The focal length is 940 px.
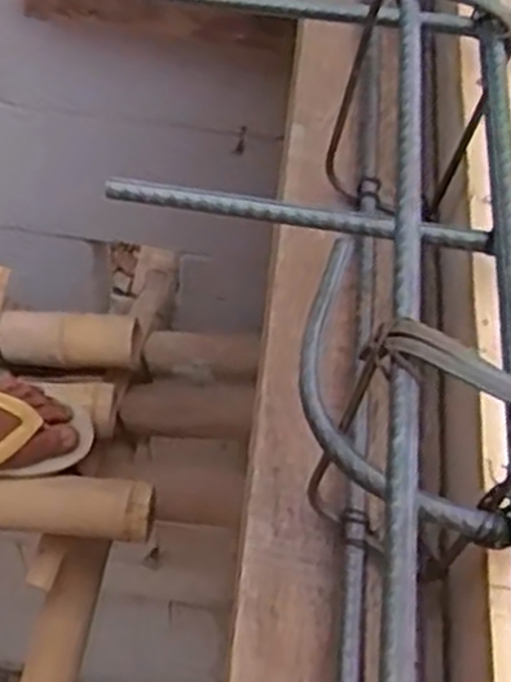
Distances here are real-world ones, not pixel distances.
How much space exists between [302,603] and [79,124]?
24.64 inches

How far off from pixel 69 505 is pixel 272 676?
1.775ft

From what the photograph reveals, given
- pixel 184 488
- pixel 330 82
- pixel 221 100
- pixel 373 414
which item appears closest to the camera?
pixel 373 414

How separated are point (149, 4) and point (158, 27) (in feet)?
0.074

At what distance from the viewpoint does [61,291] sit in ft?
3.747

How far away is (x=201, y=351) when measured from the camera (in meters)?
1.118

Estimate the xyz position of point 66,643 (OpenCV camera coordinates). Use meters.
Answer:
(-0.207, 0.330, 1.028)

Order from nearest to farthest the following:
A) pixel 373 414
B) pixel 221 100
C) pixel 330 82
pixel 373 414 → pixel 330 82 → pixel 221 100

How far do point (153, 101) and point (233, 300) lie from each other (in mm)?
290

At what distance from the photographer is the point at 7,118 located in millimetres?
926

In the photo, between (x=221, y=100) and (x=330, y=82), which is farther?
(x=221, y=100)

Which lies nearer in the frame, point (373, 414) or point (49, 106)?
point (373, 414)

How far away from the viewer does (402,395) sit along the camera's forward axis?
321 millimetres

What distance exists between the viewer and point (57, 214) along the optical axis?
1.037 metres

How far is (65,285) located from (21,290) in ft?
0.196

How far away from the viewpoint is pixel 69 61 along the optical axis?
2.876 feet

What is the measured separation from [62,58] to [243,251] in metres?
0.265

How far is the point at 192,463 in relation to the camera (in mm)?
1079

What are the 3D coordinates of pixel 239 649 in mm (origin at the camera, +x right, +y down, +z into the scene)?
(-7, 133, 416)

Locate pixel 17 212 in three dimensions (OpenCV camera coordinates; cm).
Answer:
(-27.1, -14.6, 105.0)

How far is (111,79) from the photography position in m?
0.892

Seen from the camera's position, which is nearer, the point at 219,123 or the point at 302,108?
the point at 302,108

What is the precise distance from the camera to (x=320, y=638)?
1.372ft
